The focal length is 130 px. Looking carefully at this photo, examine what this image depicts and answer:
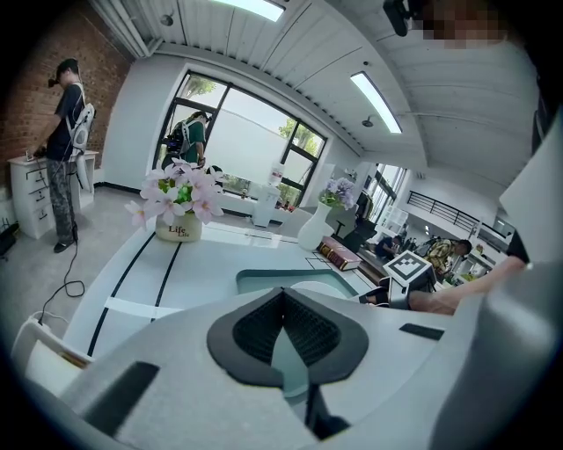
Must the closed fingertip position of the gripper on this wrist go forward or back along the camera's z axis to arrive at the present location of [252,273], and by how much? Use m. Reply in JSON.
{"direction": "forward", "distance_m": 0.179}

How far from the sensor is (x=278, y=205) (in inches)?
121.35

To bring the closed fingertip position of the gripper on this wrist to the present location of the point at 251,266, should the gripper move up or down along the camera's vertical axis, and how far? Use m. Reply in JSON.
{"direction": "down", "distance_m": 0.057}

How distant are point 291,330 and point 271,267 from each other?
27.0cm

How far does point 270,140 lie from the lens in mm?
2676

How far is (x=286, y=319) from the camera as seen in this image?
0.312 ft

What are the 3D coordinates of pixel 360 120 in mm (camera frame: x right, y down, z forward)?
(1673, -2166, 2142)

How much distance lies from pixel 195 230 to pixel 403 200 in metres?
6.372

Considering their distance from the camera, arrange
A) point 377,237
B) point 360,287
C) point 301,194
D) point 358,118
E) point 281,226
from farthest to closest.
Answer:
1. point 377,237
2. point 301,194
3. point 358,118
4. point 281,226
5. point 360,287

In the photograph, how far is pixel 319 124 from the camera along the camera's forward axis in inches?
102.53

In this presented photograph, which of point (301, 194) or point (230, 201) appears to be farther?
point (301, 194)

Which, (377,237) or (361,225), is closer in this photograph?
(361,225)

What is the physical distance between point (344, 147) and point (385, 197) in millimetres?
2981

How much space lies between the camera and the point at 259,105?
2.257 metres

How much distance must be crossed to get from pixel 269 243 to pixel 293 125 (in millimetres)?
3262

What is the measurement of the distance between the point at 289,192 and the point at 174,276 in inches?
133.88

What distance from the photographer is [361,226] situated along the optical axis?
99.78 inches

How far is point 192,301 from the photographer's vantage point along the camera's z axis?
176 millimetres

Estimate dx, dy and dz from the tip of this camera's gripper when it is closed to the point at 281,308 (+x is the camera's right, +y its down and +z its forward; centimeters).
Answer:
(-0.7, 1.6, -1.3)

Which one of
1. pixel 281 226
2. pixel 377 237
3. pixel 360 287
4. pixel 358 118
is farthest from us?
pixel 377 237

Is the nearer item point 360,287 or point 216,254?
point 216,254

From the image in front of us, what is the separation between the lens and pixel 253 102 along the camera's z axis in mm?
2193

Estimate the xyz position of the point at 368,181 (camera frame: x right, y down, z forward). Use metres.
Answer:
(2.863, -1.374, 3.800)

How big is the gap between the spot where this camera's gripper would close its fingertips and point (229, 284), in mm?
189

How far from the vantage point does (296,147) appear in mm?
2949

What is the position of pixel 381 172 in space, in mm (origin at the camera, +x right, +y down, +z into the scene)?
(3634, -1834, 3969)

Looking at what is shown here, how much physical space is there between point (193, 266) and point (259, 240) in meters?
0.258
